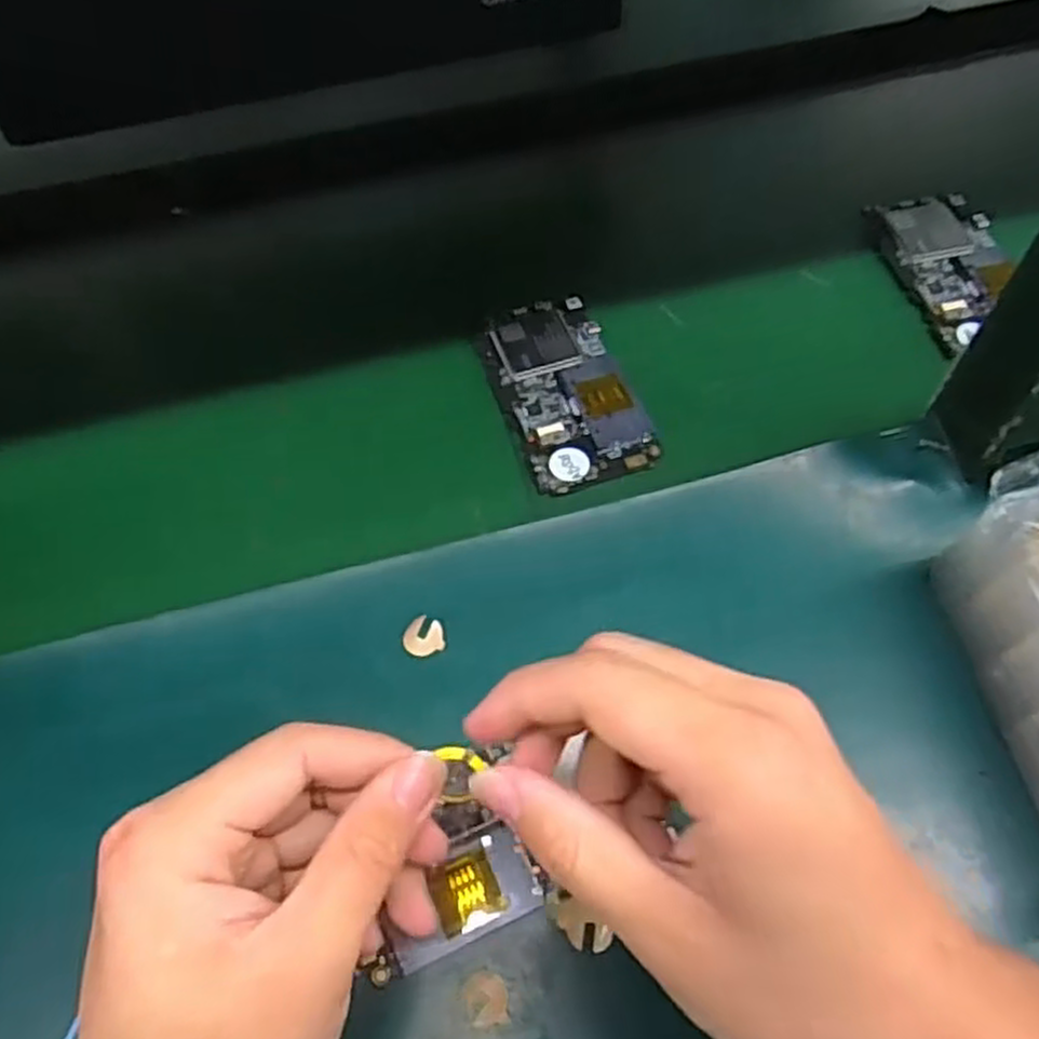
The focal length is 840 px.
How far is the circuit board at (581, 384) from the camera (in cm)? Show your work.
Opposite edges: (527, 305), (604, 481)
Actual size ≈ 10.3 cm
Size in the image = sqrt((604 - 527)^2 + (481 - 305)^2) = 192 px
Distance from the camera = focal length * actual size / size in the image = 840 * 10.3 / 192 = 45.1 cm
